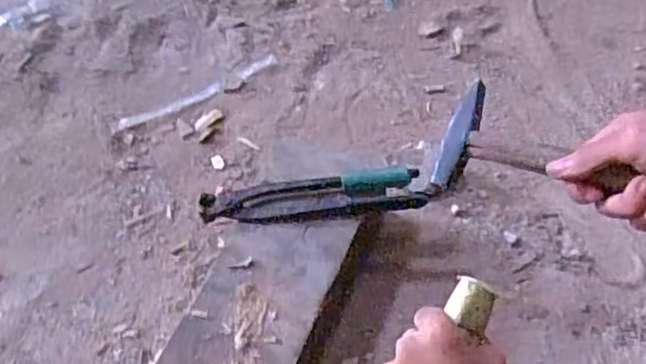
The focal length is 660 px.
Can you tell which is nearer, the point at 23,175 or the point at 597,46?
the point at 23,175

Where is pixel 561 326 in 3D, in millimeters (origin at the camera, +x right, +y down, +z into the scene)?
(236, 143, 650)

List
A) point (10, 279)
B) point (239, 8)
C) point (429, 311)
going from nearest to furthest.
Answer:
point (429, 311) → point (10, 279) → point (239, 8)

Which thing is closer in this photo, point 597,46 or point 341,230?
point 341,230

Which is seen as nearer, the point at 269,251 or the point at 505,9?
the point at 269,251

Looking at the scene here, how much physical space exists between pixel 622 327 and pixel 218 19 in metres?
0.68

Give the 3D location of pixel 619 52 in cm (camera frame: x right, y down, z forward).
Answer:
(39.9, -17.5, 89.2)

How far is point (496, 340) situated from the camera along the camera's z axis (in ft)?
2.11

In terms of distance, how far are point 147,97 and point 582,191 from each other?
608 millimetres

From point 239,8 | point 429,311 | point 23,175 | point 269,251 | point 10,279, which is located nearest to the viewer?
point 429,311

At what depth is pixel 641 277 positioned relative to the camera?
2.214 ft

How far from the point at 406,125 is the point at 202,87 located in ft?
0.91

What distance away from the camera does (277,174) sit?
2.263 feet

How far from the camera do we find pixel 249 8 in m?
1.00

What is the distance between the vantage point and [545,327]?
2.129 ft

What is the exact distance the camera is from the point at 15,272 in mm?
720

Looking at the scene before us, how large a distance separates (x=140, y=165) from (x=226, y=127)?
0.12 meters

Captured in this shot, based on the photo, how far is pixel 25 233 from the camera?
75.2cm

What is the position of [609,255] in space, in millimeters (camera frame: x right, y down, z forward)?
(302, 78, 693)

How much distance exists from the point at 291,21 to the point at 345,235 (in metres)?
0.45

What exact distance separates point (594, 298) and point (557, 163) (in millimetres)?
268

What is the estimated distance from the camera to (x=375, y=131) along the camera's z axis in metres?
0.82

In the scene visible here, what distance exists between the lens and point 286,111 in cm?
84.5
